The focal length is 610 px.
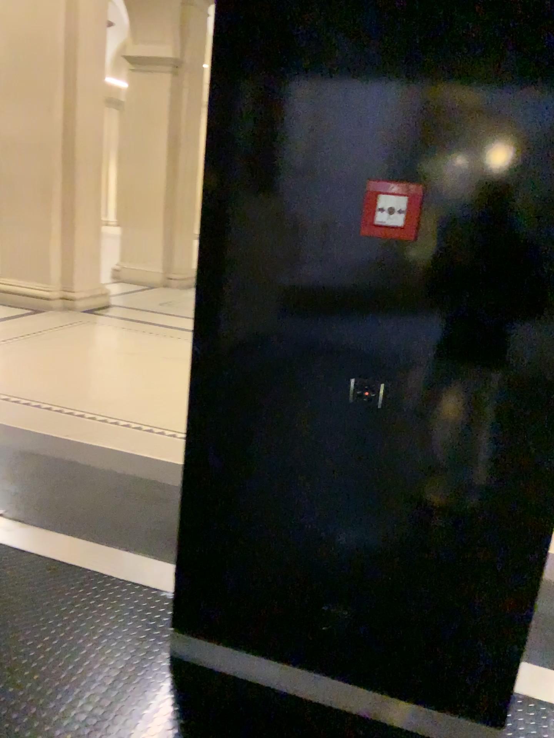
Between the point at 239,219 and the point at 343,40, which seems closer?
the point at 343,40

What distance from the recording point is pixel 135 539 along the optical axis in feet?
8.41

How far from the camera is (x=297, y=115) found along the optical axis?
1.52 meters

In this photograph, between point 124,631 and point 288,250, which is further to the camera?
point 124,631

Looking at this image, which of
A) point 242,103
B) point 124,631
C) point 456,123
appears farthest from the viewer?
point 124,631

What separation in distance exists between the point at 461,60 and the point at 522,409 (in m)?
0.82

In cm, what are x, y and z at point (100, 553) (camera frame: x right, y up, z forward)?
(-69, -76, 243)

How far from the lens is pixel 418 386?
1.57 metres

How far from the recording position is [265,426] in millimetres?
1730

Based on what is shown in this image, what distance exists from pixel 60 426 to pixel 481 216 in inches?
115

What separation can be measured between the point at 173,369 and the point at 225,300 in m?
3.25

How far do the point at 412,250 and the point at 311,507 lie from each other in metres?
0.76

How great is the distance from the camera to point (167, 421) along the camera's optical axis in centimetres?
386

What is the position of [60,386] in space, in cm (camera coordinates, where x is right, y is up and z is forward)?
(-151, -18, 430)

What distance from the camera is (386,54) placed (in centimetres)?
143

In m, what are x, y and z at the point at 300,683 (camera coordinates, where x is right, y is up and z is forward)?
(0.07, -0.99, 1.88)

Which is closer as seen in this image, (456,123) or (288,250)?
(456,123)

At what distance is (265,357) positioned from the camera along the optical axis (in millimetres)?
1688

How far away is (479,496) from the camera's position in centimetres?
159

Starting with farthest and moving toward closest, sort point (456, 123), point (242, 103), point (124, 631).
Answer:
point (124, 631), point (242, 103), point (456, 123)

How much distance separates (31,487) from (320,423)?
1823 millimetres

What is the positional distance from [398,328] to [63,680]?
1438 millimetres

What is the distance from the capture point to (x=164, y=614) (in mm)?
2158
